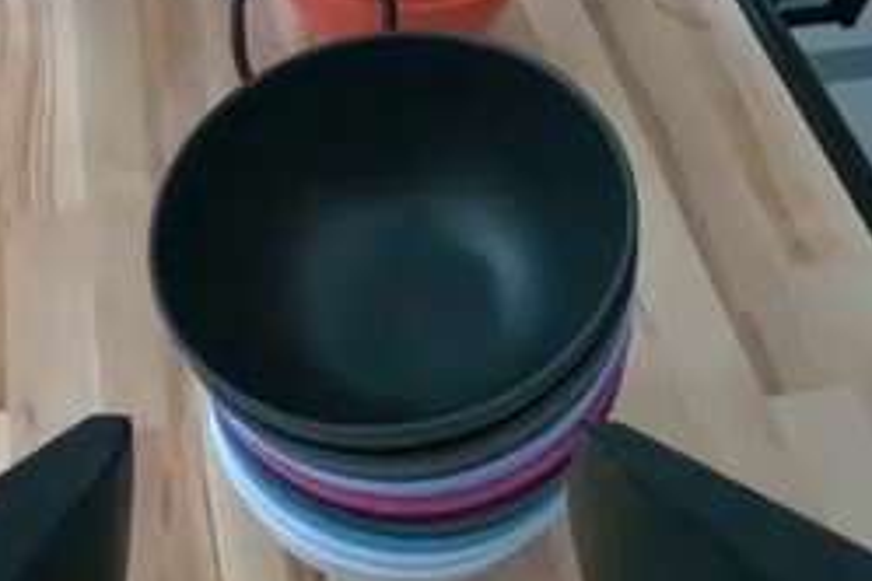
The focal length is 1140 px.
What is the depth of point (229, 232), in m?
0.386
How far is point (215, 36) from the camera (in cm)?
67.8
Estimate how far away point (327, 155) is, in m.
0.398
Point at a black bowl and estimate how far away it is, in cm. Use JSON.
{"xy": [397, 187], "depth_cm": 40.2}
